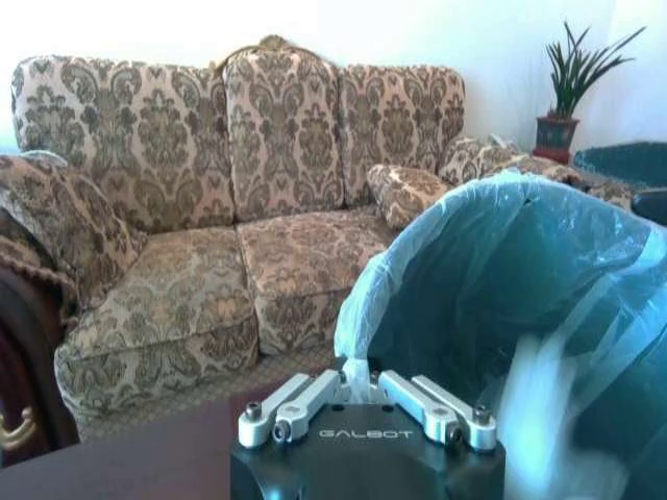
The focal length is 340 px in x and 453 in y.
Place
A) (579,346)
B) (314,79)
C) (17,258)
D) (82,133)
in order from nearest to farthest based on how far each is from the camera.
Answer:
(579,346) → (17,258) → (82,133) → (314,79)

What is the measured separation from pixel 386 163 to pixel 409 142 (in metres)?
0.160

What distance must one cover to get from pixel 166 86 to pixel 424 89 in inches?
49.07

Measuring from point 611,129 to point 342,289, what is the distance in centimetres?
280.3

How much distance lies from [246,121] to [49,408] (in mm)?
1045

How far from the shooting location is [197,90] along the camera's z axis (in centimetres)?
144.4

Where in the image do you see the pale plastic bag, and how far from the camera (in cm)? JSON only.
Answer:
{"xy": [500, 271], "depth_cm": 27.4}

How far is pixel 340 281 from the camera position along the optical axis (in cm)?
114.4

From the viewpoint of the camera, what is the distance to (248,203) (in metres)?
1.559

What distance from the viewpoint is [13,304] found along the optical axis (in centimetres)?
86.4

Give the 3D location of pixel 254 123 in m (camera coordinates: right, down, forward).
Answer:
(-0.372, -0.437, 1.532)

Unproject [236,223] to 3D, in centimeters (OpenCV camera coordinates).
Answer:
(-46.6, -9.9, 156.1)

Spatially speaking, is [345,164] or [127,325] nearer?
[127,325]

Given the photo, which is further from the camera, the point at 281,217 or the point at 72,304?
the point at 281,217

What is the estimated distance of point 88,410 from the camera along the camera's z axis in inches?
36.98

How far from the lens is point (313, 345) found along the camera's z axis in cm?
113.8

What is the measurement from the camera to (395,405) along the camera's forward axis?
16.9 centimetres

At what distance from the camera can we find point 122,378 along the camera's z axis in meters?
0.942
